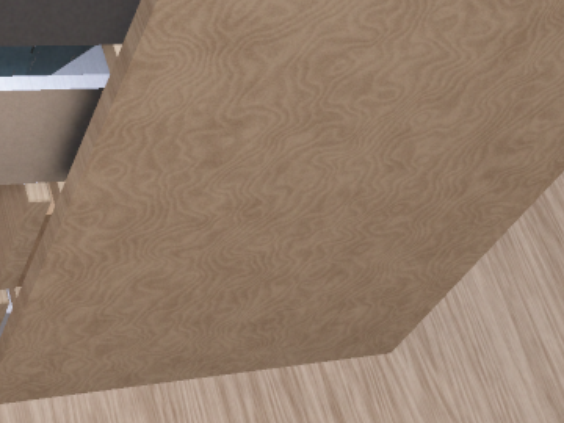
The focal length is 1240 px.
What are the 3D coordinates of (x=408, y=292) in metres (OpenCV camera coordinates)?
(0.083, 0.053, 0.835)

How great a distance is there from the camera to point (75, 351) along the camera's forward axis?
29.59 inches

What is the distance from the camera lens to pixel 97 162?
1.898 feet

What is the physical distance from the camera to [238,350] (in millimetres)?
830

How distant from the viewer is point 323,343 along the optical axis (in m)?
0.868

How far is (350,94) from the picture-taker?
60.0cm

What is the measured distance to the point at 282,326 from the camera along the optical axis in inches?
32.24

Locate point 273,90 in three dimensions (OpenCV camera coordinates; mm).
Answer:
(-4, -56, 574)

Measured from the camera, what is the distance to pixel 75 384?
795 mm

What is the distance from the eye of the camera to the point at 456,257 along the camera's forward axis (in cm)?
81.1

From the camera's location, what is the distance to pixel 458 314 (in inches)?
38.21
